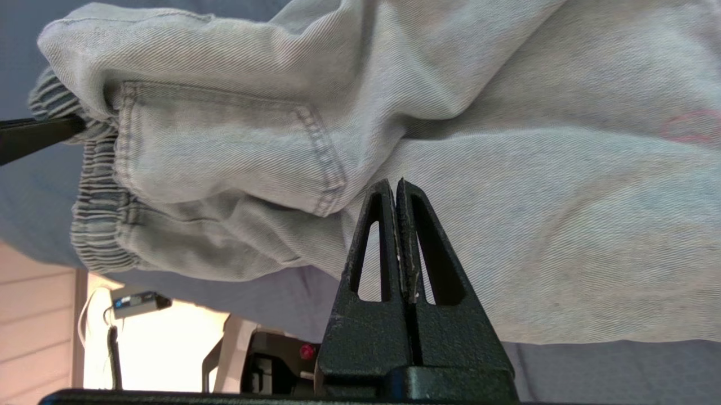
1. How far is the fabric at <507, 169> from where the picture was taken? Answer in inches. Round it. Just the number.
8
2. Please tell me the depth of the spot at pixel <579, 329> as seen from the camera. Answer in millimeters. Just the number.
191
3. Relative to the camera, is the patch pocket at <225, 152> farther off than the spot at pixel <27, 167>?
No
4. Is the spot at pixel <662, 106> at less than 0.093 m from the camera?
No
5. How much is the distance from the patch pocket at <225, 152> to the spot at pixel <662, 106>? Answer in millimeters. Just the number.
236
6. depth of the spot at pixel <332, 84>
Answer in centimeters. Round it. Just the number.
24
